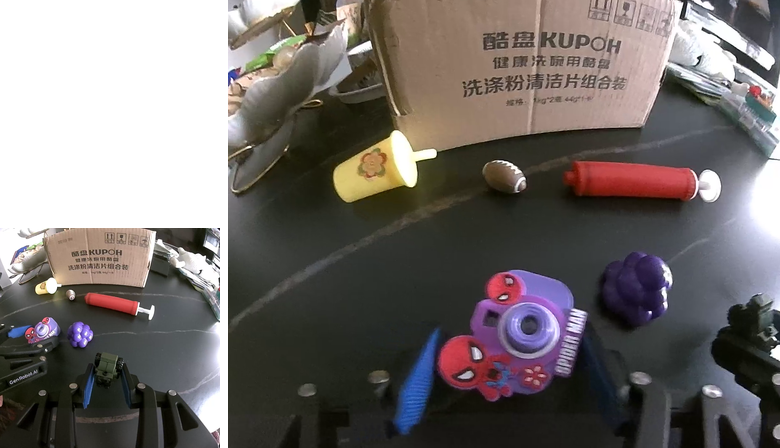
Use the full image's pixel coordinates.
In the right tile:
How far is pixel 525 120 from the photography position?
201mm

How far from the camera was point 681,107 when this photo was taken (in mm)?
289

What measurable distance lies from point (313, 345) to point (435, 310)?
84 millimetres

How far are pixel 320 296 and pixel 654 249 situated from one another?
0.218 metres

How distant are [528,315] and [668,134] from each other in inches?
10.25

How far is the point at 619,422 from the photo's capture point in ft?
0.179

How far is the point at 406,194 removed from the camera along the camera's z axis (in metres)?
0.180

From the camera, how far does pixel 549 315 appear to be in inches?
3.91

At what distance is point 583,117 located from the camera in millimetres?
210

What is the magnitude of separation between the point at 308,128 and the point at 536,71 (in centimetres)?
33.4

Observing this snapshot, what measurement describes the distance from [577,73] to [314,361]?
0.867ft

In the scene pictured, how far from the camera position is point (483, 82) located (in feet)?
0.538

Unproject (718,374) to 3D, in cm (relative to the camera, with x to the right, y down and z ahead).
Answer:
(12.8, 8.3, 9.4)

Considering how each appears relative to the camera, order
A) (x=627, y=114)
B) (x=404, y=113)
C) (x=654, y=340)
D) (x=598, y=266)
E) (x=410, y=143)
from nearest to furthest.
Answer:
1. (x=654, y=340)
2. (x=598, y=266)
3. (x=404, y=113)
4. (x=410, y=143)
5. (x=627, y=114)

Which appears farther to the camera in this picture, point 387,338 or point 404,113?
point 404,113

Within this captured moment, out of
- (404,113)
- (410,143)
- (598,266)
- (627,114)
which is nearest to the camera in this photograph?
(598,266)

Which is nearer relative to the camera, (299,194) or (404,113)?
(404,113)

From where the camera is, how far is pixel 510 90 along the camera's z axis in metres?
0.174

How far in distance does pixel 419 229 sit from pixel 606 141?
176mm

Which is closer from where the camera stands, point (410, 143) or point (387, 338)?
point (387, 338)

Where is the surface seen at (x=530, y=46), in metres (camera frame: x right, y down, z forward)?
(0.017, -0.122, 0.147)

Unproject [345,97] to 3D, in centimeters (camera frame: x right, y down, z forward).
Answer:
(-22.5, -19.0, 29.0)

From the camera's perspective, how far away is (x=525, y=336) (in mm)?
95
